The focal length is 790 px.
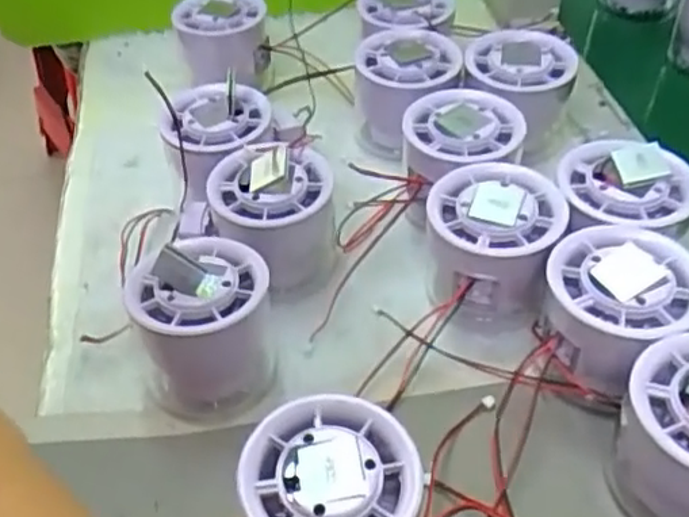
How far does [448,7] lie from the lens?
1.545ft

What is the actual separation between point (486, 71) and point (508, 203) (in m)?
0.110

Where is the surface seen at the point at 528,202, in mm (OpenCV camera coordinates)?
(79, -24, 345)

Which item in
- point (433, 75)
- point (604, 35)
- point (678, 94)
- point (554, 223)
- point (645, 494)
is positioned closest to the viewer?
point (645, 494)

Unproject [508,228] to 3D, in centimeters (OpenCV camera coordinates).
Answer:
(6.8, -1.3, 33.7)

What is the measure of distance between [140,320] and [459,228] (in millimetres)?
139

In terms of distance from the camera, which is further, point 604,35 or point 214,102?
point 604,35

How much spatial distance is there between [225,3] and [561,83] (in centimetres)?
20.6

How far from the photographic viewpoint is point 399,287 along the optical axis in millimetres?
391

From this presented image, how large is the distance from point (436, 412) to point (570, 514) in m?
0.066

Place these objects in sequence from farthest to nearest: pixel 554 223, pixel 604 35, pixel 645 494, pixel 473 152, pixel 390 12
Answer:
1. pixel 604 35
2. pixel 390 12
3. pixel 473 152
4. pixel 554 223
5. pixel 645 494

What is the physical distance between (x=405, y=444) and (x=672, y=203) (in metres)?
0.168

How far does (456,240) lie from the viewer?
1.101ft

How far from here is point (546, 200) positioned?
1.141 feet

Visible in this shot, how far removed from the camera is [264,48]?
0.490m

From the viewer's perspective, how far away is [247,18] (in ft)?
1.545

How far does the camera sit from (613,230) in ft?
1.088

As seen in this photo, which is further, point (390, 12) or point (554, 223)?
point (390, 12)

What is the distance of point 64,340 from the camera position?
0.368 m

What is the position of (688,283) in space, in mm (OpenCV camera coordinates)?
(128, 9, 307)

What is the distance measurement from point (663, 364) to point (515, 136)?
0.454ft

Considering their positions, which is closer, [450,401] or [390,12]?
[450,401]

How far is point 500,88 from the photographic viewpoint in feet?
1.364
